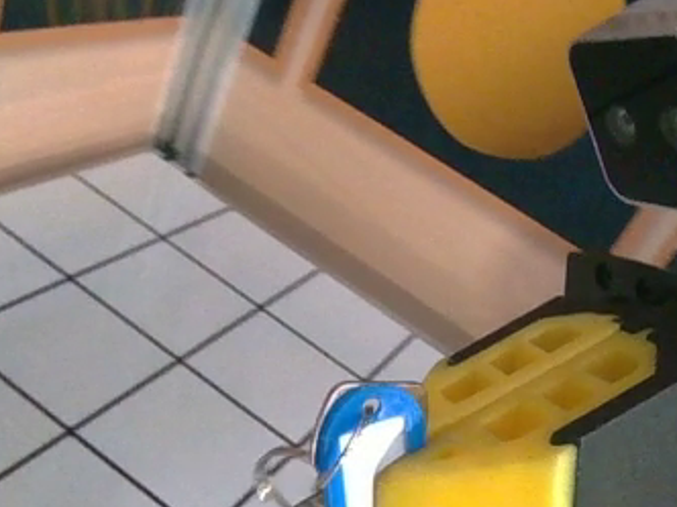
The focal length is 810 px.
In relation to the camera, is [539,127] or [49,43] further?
[539,127]

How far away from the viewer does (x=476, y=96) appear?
27.03 inches

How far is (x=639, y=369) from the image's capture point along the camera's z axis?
6.06 inches

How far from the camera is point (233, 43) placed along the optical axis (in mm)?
769

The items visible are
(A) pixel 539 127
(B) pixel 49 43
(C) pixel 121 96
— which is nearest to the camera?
(B) pixel 49 43

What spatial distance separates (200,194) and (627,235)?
370 millimetres

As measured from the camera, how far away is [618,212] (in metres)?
0.658

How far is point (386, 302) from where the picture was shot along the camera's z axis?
0.742 meters

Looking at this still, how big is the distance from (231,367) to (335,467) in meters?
0.419

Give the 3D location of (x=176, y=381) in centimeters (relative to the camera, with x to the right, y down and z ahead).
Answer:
(-10.5, 8.4, 52.7)

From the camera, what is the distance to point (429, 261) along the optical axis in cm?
75.3

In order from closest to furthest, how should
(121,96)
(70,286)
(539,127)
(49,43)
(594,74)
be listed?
(594,74) < (70,286) < (49,43) < (539,127) < (121,96)

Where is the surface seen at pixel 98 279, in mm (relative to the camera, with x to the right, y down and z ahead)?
(-169, 20, 581)

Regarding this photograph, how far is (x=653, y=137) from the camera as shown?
0.171 meters

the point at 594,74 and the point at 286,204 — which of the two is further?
the point at 286,204

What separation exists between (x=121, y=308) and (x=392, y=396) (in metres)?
0.444

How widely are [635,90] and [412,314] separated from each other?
581 millimetres

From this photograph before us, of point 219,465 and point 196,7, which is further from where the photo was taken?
point 196,7

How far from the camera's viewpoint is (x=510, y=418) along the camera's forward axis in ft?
0.518

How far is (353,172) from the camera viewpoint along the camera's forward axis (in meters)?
0.761

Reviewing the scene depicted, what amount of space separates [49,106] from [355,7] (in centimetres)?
26.7

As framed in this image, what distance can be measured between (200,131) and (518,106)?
1.037 feet

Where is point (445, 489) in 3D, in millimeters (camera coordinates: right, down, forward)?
(20, 45, 148)
